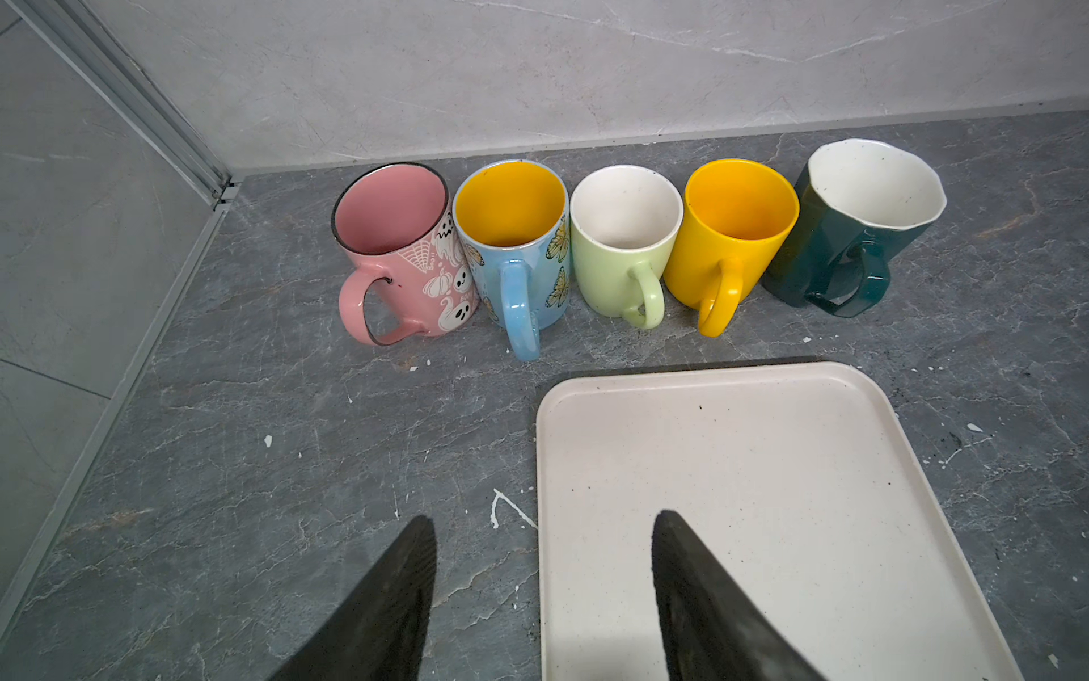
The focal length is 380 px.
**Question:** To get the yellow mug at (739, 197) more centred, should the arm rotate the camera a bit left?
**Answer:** no

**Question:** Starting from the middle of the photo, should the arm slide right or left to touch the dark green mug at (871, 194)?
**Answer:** right

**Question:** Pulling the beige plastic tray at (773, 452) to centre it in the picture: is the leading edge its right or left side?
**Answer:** left

